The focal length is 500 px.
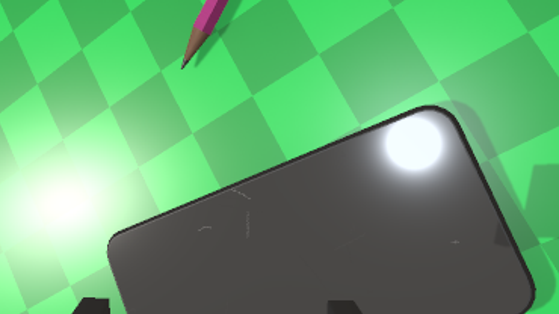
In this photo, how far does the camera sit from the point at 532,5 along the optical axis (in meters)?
0.168

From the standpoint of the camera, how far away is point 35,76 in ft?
0.756

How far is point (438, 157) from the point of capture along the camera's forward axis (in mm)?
172

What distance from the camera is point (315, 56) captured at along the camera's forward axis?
7.47 inches

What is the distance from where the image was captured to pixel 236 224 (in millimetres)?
196

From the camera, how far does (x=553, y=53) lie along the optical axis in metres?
0.167

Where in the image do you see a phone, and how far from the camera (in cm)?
(315, 243), 18.7 cm

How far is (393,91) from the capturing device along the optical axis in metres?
0.182

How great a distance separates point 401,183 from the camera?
176mm
